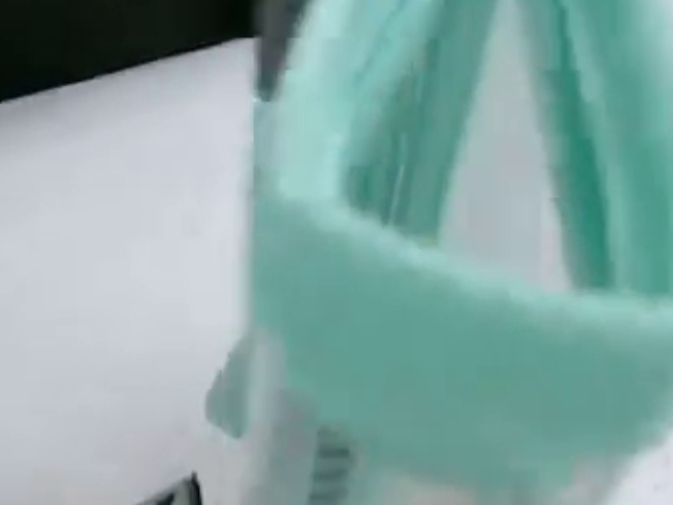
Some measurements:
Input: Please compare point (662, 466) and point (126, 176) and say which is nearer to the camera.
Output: Point (662, 466).
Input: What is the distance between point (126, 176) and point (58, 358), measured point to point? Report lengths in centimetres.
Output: 7.6 centimetres.
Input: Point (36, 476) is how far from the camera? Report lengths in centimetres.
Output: 24.2 centimetres.
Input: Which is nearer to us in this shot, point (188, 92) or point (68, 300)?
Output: Point (68, 300).
